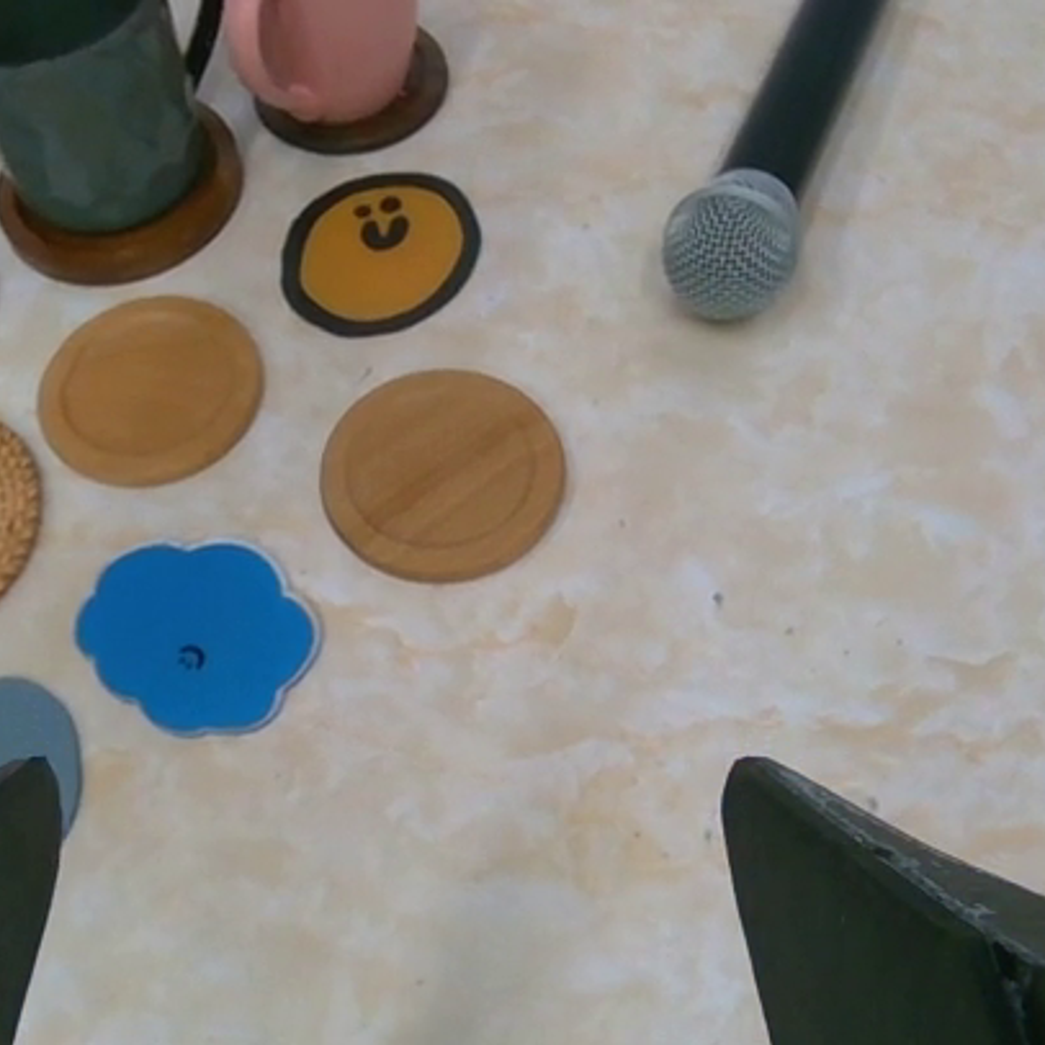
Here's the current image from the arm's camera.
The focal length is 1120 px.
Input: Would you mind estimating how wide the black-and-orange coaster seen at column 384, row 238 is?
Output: Just about 8.2 cm.
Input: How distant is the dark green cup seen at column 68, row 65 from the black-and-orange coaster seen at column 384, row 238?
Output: Approximately 13.8 cm.
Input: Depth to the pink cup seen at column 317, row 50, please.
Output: Somewhere near 44.9 cm.
